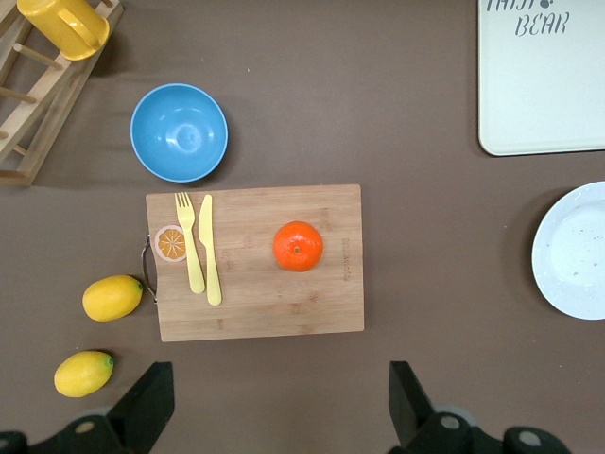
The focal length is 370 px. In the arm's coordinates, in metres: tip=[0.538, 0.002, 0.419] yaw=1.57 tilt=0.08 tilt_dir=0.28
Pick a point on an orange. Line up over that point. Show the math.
Orange: pixel (297, 241)
Going straight down, the gripper lands at: (292, 234)
Gap right in the image ≈ 0.006 m
Gap up in the image ≈ -0.010 m
Image right, in the arm's axes = (cos(yaw), sin(yaw)) = (cos(1.57), sin(1.57)) = (0.001, 1.000)
Image up, in the arm's axes = (-sin(yaw), cos(yaw)) = (-1.000, 0.001)
Move = gap right × image right + gap up × image up = 0.006 × (0.001, 1.000) + (-0.010) × (-1.000, 0.001) = (0.010, 0.006) m
Goal = tip + move = (0.538, 0.002) + (0.010, 0.006) = (0.548, 0.008) m
Length of the move = √(0.010² + 0.006²) = 0.012 m
Already lined up (within 0.02 m)? 0.012 < 0.02, so yes
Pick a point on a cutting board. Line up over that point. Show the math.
Cutting board: pixel (269, 300)
Going straight down, the gripper lands at: (292, 234)
Gap right in the image ≈ -0.041 m
Gap up in the image ≈ -0.114 m
Image right, in the arm's axes = (cos(yaw), sin(yaw)) = (cos(1.57), sin(1.57)) = (0.001, 1.000)
Image up, in the arm's axes = (-sin(yaw), cos(yaw)) = (-1.000, 0.001)
Move = gap right × image right + gap up × image up = -0.041 × (0.001, 1.000) + (-0.114) × (-1.000, 0.001) = (0.114, -0.041) m
Goal = tip + move = (0.538, 0.002) + (0.114, -0.041) = (0.652, -0.039) m
Length of the move = √(0.114² + (-0.041)²) = 0.121 m
Already lined up (within 0.02 m)? 0.121 ≥ 0.02, so no
